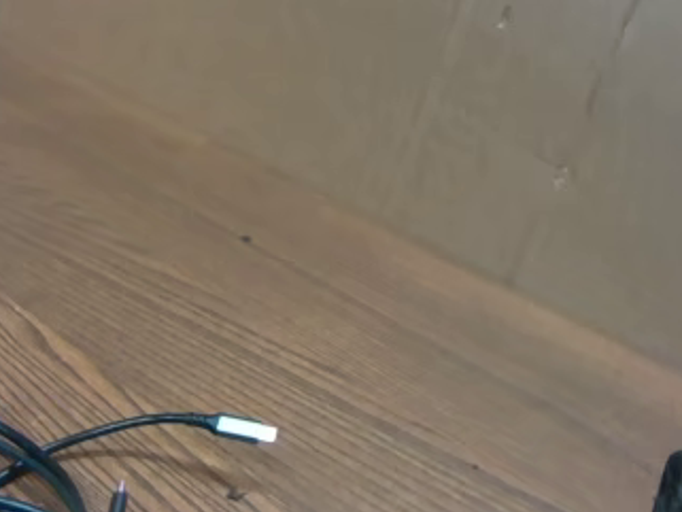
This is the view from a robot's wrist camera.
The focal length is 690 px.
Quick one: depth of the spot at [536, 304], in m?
The depth is 0.632 metres.

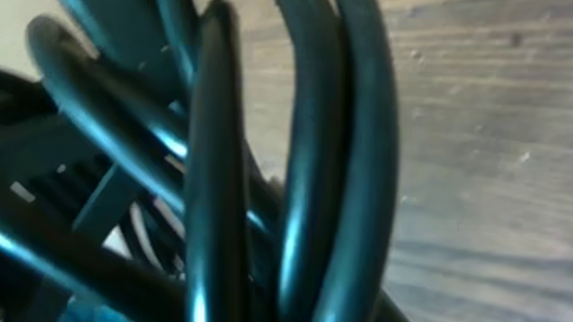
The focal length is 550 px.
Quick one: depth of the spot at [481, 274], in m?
The depth is 0.236 metres.

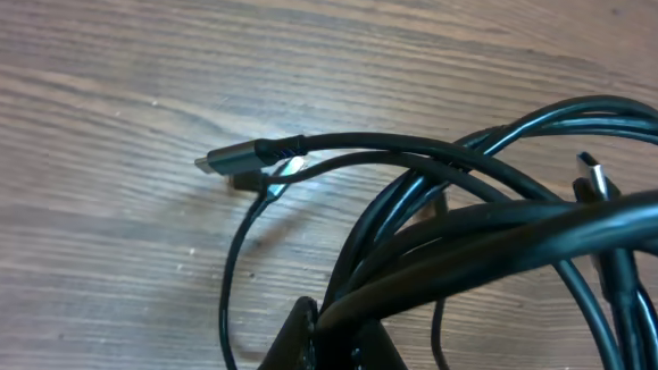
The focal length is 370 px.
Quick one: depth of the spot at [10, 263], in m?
The depth is 0.187 metres.

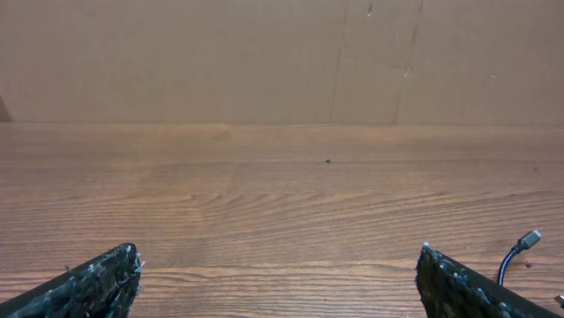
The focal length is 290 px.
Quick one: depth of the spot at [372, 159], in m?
The depth is 0.500 metres.

